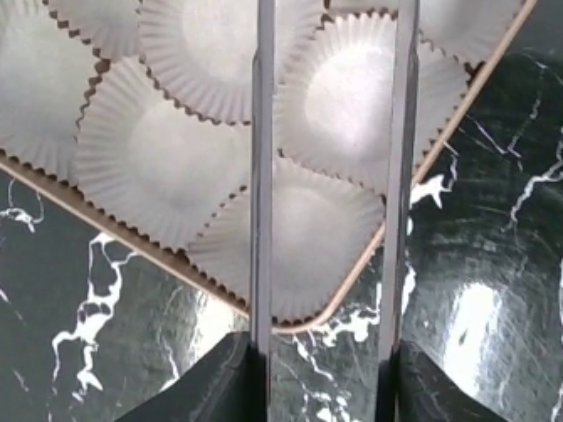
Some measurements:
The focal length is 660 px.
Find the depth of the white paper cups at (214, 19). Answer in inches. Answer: It's about 10.6 inches away.
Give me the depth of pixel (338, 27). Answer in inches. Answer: Its depth is about 10.5 inches.
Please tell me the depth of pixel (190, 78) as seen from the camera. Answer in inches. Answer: Maybe 10.8 inches.
